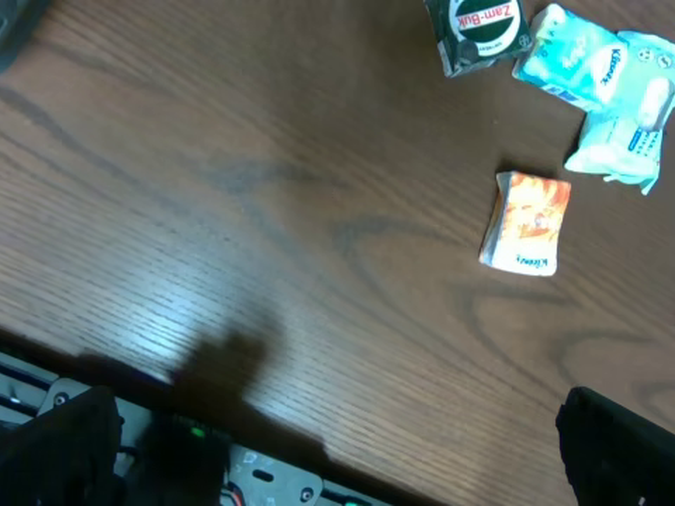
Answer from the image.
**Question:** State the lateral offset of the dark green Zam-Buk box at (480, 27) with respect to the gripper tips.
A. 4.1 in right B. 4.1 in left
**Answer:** A.

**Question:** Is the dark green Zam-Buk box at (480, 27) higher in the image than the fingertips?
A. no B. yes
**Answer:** B.

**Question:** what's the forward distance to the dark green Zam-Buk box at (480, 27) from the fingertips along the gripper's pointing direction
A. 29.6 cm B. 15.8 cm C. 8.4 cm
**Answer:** A.

